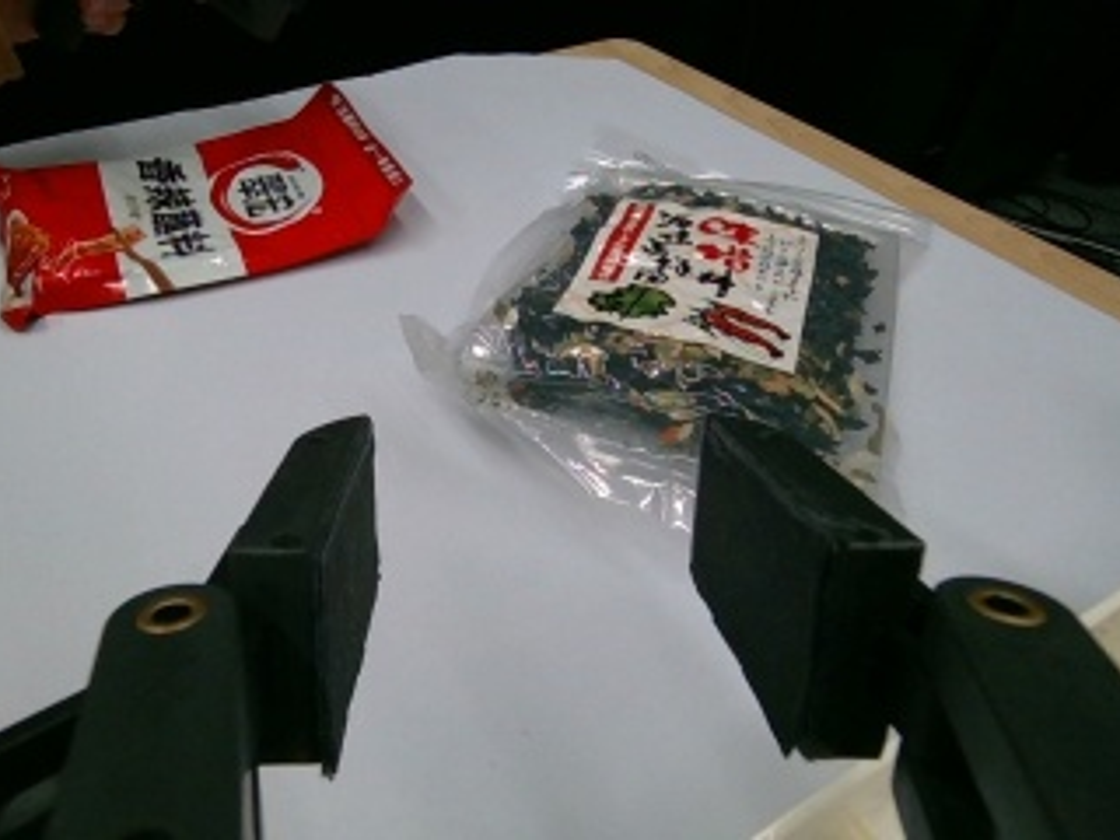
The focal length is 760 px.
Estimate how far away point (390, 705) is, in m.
0.228
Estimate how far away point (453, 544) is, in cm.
26.9
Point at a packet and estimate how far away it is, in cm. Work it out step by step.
Position in the image: (229, 208)
Opposite edges: (3, 244), (393, 158)
Apparent size = √((393 − 3)² + (244 − 158)²) = 399 px
Real size ≈ 20.4 cm
Depth = focal length × real size / apparent size = 760 × 20.4 / 399 = 38.9 cm
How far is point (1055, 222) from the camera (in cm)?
169.4
